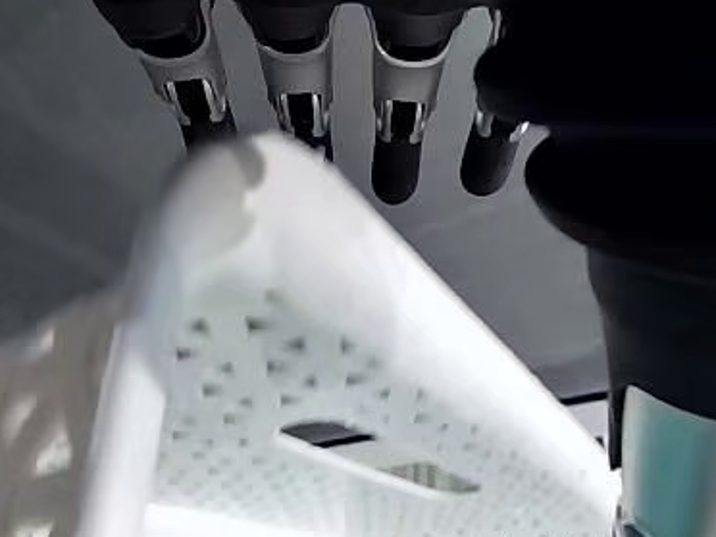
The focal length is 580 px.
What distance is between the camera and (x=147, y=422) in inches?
3.10

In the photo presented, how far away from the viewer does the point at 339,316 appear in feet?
0.264

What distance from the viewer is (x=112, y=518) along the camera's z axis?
72mm

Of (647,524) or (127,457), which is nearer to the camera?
(127,457)

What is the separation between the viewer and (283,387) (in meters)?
0.099

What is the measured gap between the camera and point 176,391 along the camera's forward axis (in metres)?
0.102

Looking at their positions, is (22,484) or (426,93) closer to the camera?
(22,484)

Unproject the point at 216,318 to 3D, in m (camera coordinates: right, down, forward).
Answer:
(-0.018, 0.007, 0.079)

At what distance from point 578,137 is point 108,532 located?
7.2 centimetres

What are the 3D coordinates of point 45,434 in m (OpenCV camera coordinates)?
(-0.041, 0.022, 0.082)

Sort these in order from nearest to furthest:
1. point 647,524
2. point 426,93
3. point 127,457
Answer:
point 127,457 < point 647,524 < point 426,93

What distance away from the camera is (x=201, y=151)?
2.56 inches

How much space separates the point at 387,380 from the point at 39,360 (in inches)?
2.05

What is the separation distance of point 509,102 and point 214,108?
9.8cm

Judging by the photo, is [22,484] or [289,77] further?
[289,77]

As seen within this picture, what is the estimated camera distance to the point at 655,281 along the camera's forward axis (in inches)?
2.71

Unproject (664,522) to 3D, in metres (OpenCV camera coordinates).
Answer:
(0.057, 0.047, 0.103)

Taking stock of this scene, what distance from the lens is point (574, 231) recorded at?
0.233 feet

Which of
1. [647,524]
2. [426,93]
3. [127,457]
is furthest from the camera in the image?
[426,93]

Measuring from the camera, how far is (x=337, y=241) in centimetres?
7.4

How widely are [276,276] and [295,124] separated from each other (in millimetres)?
109
